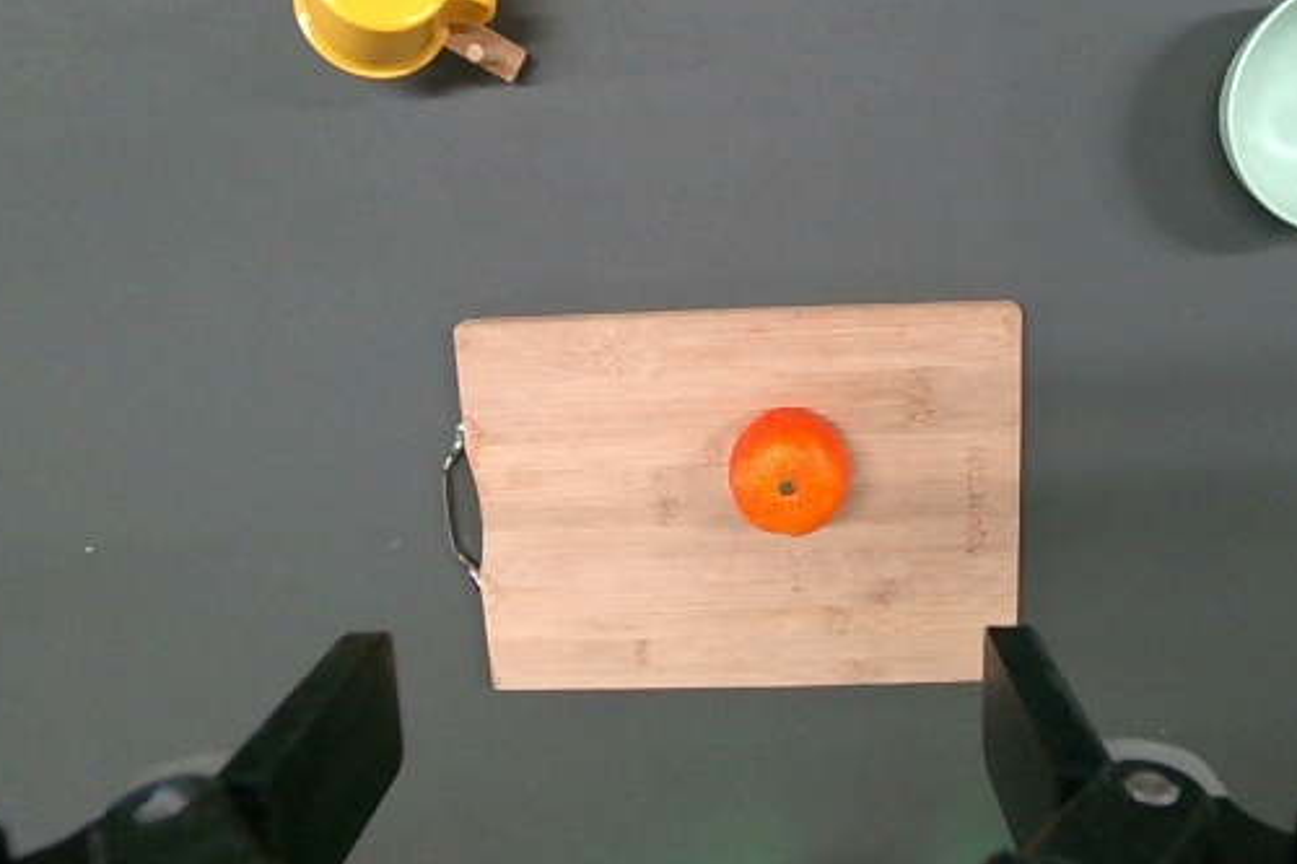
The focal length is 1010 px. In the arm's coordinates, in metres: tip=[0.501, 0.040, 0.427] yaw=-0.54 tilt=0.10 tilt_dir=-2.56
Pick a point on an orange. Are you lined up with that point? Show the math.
Orange: at (787, 473)
Where the gripper would land: (771, 290)
Gap right in the image ≈ 0.009 m
Gap up in the image ≈ -0.088 m
Image right, in the arm's axes = (cos(yaw), sin(yaw)) = (cos(-0.54), sin(-0.54)) = (0.858, -0.514)
Image up, in the arm's axes = (-sin(yaw), cos(yaw)) = (0.514, 0.858)
Move = gap right × image right + gap up × image up = 0.009 × (0.858, -0.514) + (-0.088) × (0.514, 0.858) = (-0.038, -0.080) m
Goal = tip + move = (0.501, 0.040) + (-0.038, -0.080) = (0.463, -0.040) m
Length of the move = √((-0.038)² + (-0.080)²) = 0.089 m
Lined up (within 0.02 m)? 0.089 ≥ 0.02, so no
